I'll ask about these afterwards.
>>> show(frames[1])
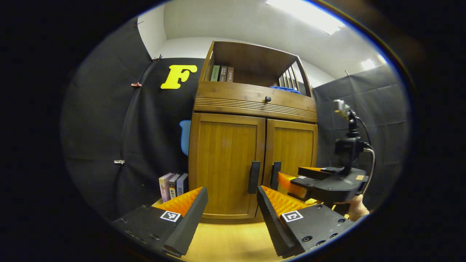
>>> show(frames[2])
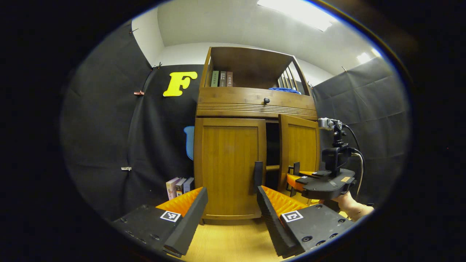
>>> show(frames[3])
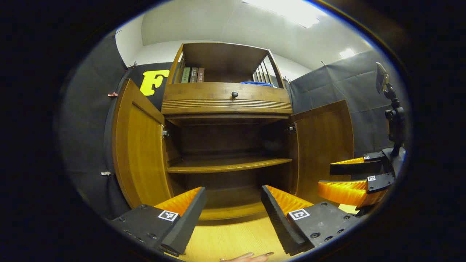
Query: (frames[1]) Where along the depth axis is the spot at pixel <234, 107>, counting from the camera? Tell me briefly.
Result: About 18 in.
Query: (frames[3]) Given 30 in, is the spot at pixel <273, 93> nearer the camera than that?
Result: yep
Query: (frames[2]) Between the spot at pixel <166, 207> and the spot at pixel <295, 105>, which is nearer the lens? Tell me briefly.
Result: the spot at pixel <166, 207>
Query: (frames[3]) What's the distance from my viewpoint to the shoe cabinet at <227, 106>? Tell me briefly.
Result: I'd say 17 in.
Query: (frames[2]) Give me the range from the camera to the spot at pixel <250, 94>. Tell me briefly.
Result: Maybe 19 in.
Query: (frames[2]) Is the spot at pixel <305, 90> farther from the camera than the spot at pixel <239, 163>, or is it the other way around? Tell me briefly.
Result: The spot at pixel <305, 90> is the farther one.
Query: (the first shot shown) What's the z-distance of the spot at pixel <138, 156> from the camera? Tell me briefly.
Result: It's roughly 27 in from the lens.
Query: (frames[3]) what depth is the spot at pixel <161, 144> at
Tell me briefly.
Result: The camera is 14 in from the spot at pixel <161, 144>.
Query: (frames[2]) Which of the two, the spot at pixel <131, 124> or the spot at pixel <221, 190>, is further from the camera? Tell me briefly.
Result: The spot at pixel <131, 124> lies farther out.
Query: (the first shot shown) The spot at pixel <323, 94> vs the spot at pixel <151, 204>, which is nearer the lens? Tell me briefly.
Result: The spot at pixel <151, 204> sits closer.
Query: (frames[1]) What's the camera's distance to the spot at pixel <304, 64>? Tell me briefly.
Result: 61 in.
